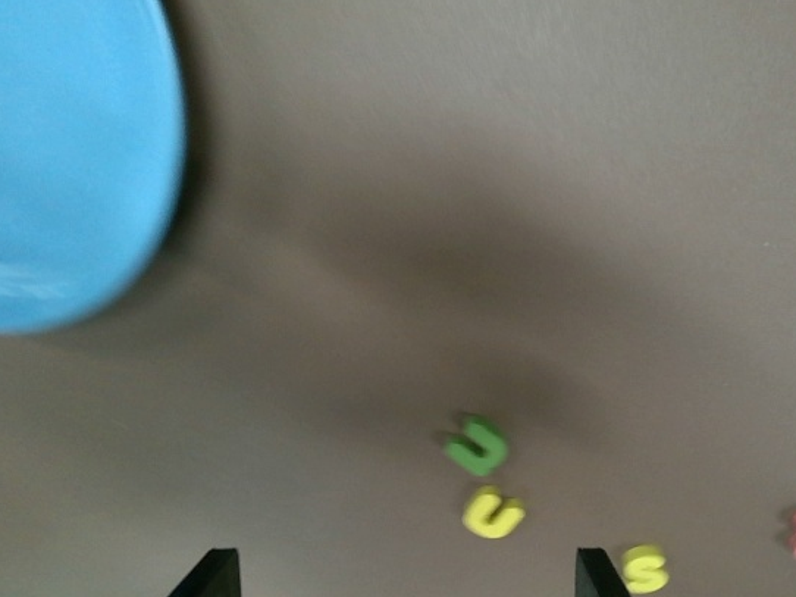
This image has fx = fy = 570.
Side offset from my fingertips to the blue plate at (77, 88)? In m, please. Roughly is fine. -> left 0.13
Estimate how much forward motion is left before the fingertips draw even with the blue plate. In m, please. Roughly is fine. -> 0.07
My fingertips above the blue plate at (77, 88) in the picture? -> no
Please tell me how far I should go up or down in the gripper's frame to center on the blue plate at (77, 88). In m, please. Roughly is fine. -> up 0.16
